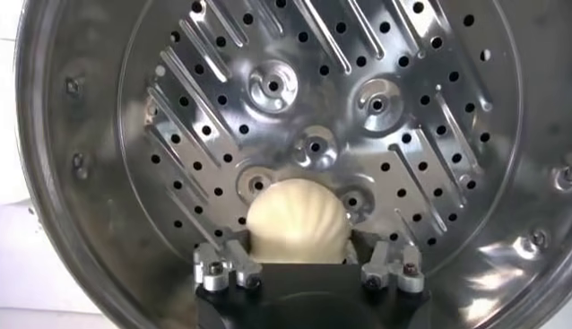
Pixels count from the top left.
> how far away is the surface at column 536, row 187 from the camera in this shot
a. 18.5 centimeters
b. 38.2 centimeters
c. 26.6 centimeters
a. 18.5 centimeters
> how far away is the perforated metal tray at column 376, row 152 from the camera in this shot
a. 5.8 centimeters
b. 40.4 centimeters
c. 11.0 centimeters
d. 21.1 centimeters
d. 21.1 centimeters
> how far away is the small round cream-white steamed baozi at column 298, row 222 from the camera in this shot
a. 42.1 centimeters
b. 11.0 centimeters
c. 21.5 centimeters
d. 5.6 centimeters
c. 21.5 centimeters
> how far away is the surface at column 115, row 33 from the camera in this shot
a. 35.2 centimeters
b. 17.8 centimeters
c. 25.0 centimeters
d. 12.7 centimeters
b. 17.8 centimeters
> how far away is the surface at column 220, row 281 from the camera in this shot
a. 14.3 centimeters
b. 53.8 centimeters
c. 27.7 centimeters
a. 14.3 centimeters
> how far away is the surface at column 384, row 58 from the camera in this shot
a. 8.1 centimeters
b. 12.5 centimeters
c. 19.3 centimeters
c. 19.3 centimeters
